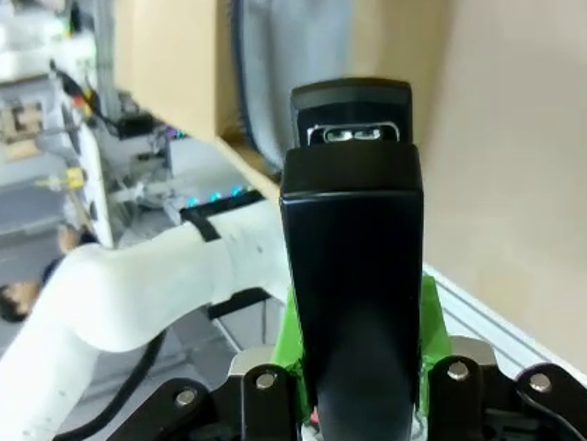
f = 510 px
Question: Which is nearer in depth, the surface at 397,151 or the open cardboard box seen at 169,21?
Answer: The surface at 397,151.

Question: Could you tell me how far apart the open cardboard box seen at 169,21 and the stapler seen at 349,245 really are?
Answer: Roughly 44.9 cm.

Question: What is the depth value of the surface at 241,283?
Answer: Roughly 68.2 cm.

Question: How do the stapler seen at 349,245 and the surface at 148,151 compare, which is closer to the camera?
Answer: The stapler seen at 349,245.

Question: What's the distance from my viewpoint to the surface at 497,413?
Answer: Roughly 9.4 cm.

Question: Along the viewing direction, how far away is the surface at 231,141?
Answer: Roughly 46.9 cm.

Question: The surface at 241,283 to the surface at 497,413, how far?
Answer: Roughly 60.0 cm.

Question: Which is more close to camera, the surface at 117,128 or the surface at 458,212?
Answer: The surface at 458,212.

